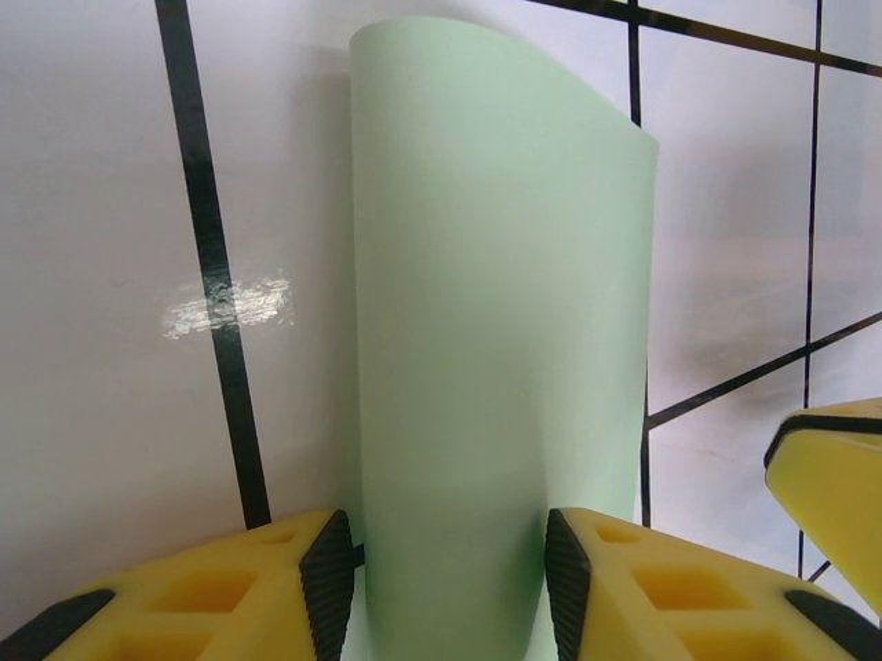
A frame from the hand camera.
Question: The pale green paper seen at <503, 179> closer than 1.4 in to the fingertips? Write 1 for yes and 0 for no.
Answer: 0

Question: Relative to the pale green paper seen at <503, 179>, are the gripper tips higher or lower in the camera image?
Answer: lower

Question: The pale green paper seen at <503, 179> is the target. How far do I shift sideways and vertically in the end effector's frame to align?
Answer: right: 0.3 in, then up: 2.2 in

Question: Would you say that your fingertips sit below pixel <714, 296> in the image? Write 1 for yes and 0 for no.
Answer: 1

